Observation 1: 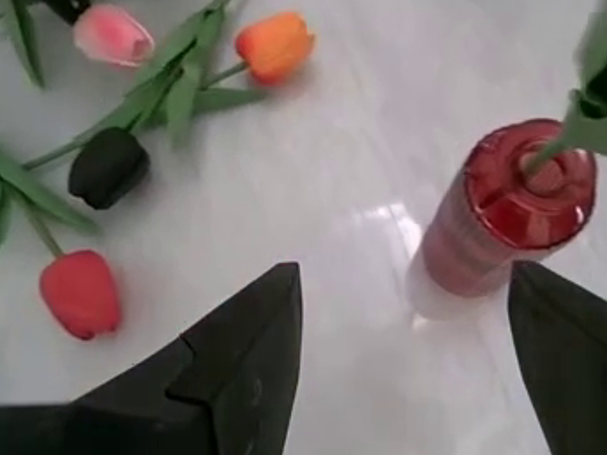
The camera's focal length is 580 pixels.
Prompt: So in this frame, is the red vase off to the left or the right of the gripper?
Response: Right

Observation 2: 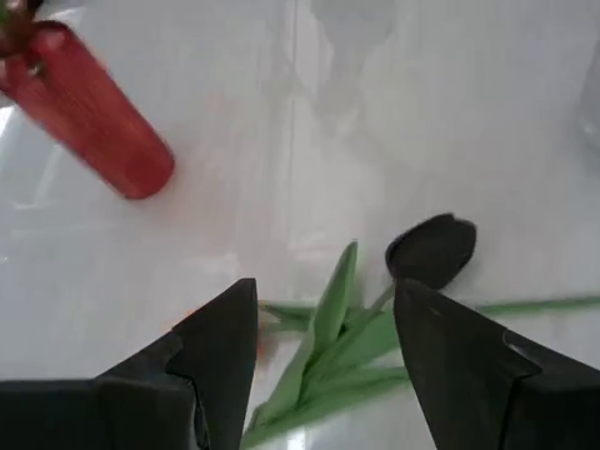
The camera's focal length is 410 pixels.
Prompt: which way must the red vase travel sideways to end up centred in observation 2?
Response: Right

